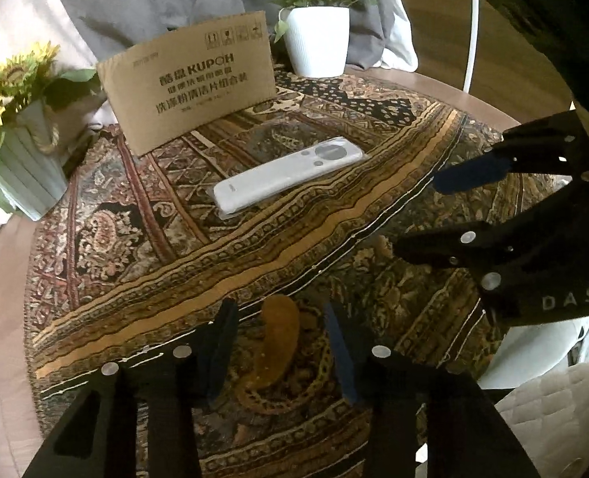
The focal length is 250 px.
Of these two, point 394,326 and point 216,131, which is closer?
point 394,326

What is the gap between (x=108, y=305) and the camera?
149 mm

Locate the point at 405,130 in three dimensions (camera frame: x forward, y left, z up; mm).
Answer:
(268, -137, 132)

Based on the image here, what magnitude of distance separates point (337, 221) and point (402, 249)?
0.07m

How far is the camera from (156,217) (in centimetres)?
20.4

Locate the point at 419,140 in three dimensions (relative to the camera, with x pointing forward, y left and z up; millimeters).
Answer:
(252, -146, 113)

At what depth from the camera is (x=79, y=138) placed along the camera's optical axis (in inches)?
13.43

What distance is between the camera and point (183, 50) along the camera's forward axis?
220mm

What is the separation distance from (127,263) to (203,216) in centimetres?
7.7

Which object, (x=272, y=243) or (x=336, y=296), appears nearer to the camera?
(x=336, y=296)

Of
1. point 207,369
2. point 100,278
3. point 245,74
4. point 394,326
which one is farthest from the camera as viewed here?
point 245,74

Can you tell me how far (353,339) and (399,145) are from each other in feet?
0.76

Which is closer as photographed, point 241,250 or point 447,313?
point 447,313

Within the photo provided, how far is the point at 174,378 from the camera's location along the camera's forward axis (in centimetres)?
5.7

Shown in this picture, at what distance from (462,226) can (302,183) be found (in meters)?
0.14

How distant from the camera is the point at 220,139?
0.28 meters

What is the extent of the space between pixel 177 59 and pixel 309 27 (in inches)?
10.17

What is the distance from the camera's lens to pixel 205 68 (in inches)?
10.02

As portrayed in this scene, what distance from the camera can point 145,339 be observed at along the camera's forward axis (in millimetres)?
133

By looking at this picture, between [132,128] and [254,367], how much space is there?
0.998ft

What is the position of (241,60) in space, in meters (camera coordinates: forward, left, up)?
(0.275, 0.068, 0.242)

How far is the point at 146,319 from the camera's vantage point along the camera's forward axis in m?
0.14

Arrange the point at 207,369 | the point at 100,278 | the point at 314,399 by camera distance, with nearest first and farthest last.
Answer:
the point at 207,369
the point at 314,399
the point at 100,278
